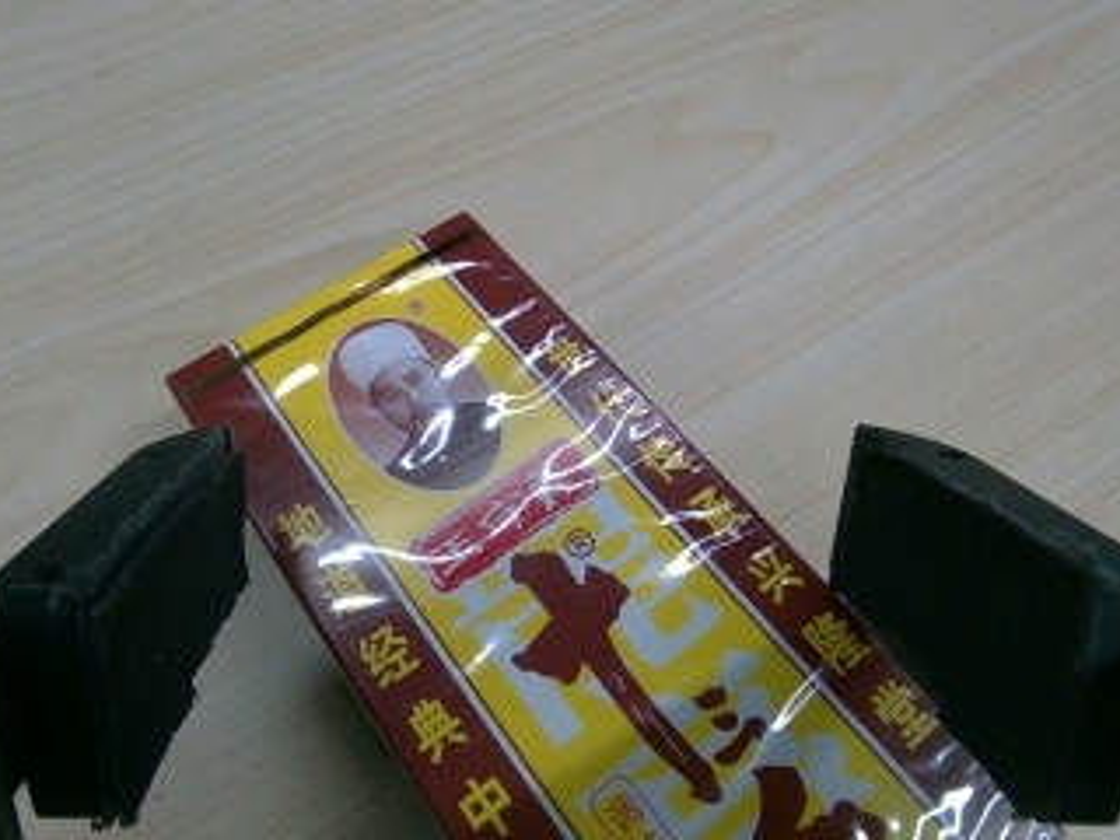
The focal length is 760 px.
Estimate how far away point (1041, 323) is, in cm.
14.9
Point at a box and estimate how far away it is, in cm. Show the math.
Position in the image: (624, 680)
Opposite edges: (418, 782), (736, 491)
Span in pixels = sqrt((736 - 418)^2 + (782 - 491)^2) = 431 px
True span ≈ 5.8 cm
Distance = focal length * true span / span in pixels = 760 * 5.8 / 431 = 10.2 cm
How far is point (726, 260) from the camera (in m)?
0.159
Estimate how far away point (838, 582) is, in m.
0.093
